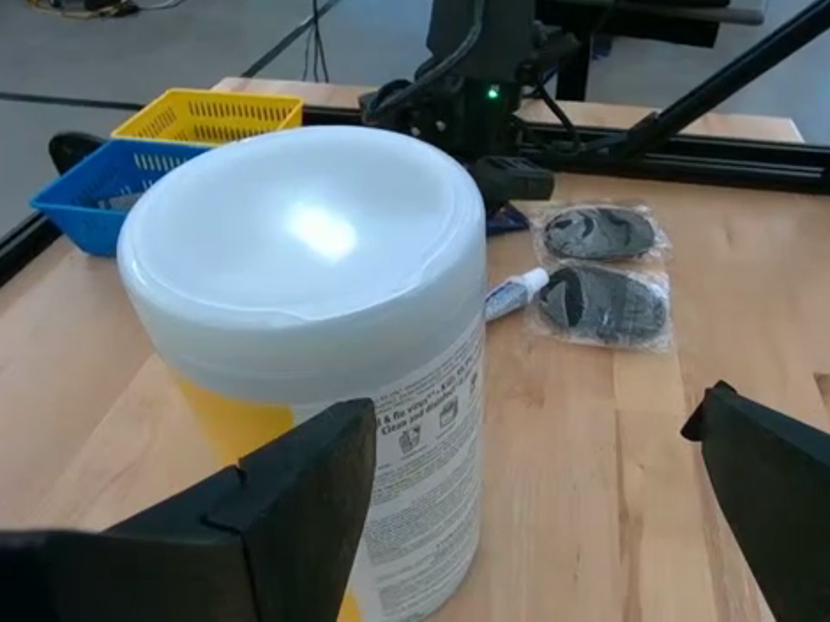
Numbering them 1 and 2 from the right in this photo, which gets number 1, the small tube at (513, 299) or the white cylinder at (327, 322)?
A: the small tube
B: the white cylinder
Answer:
A
If the white cylinder at (327, 322) is to end up where the small tube at (513, 299) is now, must it go right or left in the camera view?
A: left
B: right
Answer:
B
If the white cylinder at (327, 322) were perfectly sharp in this shot, would any blur on the small tube at (513, 299) come from it being in front of the focus or behind the focus?
A: behind the focus
B: in front of the focus
Answer:
A
Does reaching the white cylinder at (327, 322) with the camera take a longer move than reaching the small tube at (513, 299)?
A: no
B: yes
Answer:
A
